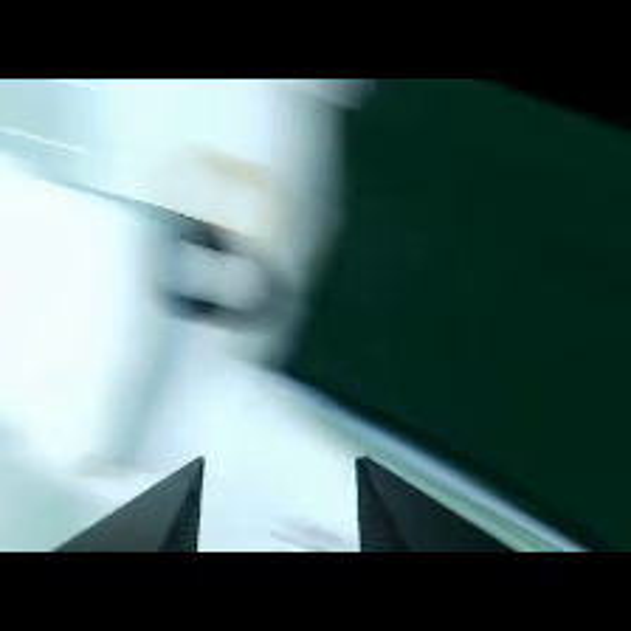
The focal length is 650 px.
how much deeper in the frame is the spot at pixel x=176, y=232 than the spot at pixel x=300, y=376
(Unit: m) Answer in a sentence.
The depth of the spot at pixel x=176, y=232 minus the depth of the spot at pixel x=300, y=376 comes out to 0.057 m.
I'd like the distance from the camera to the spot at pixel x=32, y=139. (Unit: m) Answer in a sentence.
In camera coordinates, the spot at pixel x=32, y=139 has a depth of 0.496 m.
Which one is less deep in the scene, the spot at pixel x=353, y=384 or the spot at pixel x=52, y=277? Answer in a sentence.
Between the spot at pixel x=353, y=384 and the spot at pixel x=52, y=277, the lens is nearest to the spot at pixel x=353, y=384.
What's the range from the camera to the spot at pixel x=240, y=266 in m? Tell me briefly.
The spot at pixel x=240, y=266 sits 0.414 m from the camera.
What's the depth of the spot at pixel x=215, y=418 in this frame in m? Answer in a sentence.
The estimated depth of the spot at pixel x=215, y=418 from the camera is 0.384 m.
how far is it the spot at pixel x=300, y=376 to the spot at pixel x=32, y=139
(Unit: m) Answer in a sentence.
The actual distance between the spot at pixel x=300, y=376 and the spot at pixel x=32, y=139 is close to 0.292 m.
